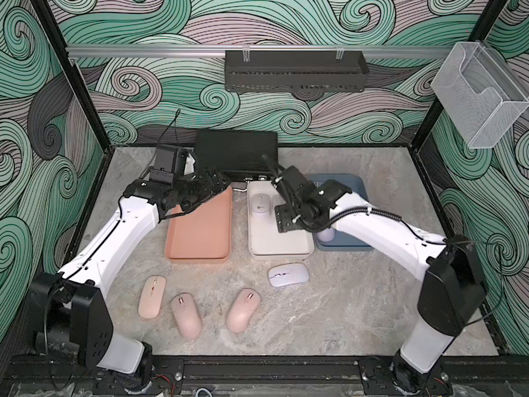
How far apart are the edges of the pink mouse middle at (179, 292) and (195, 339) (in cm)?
12.0
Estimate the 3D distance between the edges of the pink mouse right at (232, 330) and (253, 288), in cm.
11.2
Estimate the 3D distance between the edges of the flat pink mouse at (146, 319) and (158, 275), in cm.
11.1
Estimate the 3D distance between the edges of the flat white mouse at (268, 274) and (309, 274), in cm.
11.5
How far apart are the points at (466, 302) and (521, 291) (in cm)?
50.7
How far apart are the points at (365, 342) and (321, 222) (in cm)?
40.4
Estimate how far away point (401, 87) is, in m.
1.09
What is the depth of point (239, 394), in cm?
72.9
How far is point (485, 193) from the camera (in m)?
0.93
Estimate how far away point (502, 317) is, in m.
0.86
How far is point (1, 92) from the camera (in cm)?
74.9
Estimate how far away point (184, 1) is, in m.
0.88
